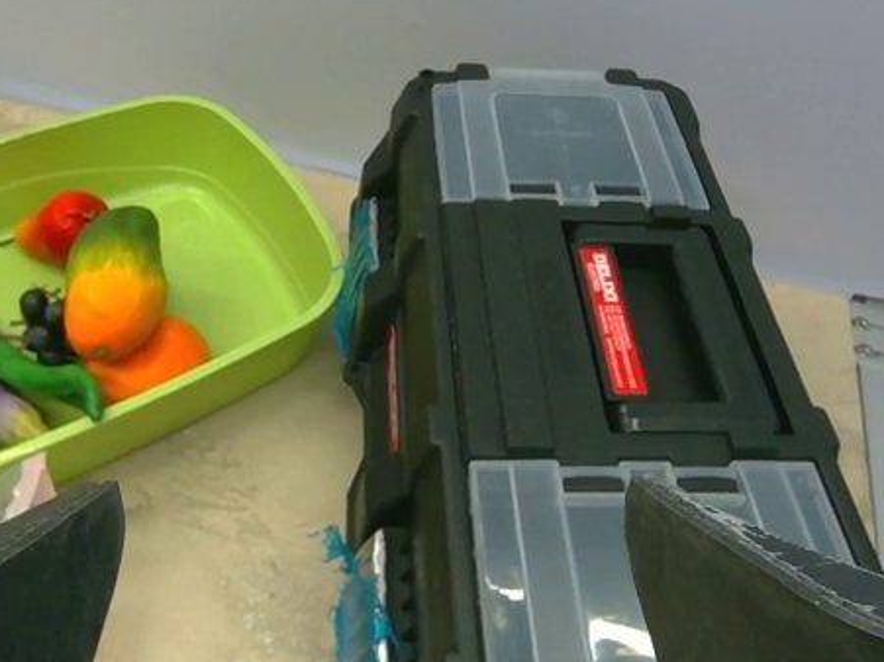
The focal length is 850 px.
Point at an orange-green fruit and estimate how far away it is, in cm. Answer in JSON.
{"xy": [116, 275], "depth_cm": 51.8}
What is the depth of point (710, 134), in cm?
64.7
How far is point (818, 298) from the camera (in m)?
0.709
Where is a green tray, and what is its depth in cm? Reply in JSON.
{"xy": [163, 153], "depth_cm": 70.6}
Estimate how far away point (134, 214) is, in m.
0.566
